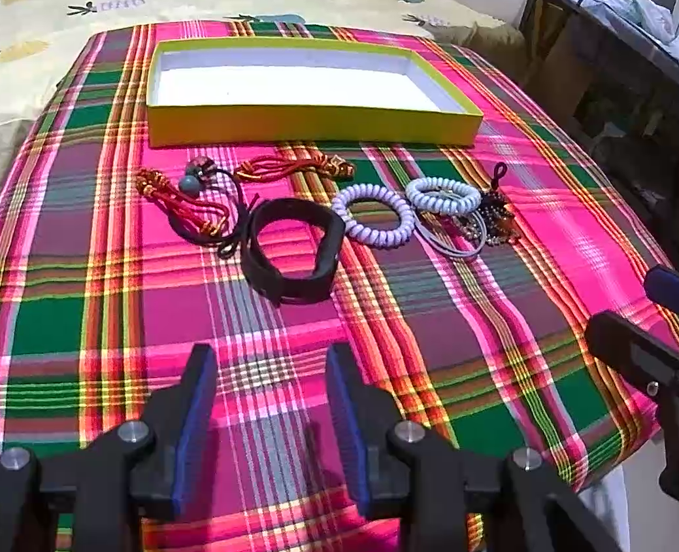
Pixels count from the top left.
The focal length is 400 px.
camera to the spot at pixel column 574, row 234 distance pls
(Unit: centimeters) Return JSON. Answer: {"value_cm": 30.0}
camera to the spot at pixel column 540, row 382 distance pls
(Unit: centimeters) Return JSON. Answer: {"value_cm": 19.9}
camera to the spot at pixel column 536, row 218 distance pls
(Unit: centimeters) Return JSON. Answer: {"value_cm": 29.9}
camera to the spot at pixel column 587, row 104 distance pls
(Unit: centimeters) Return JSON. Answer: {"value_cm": 117.0}
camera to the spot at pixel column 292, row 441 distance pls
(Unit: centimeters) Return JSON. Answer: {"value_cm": 15.5}
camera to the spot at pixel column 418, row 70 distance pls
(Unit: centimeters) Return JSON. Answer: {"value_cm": 39.9}
